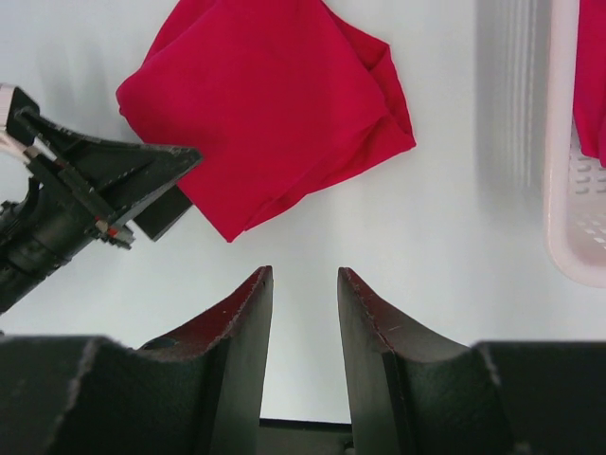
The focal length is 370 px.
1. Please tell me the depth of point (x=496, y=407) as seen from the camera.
31 millimetres
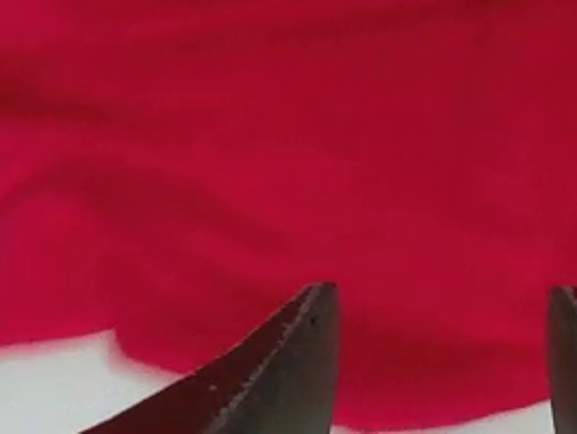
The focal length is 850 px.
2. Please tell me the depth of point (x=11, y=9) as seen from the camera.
339 millimetres
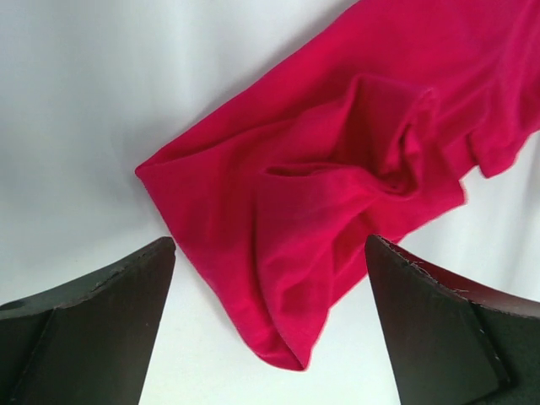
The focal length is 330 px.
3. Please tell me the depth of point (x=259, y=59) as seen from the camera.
171 millimetres
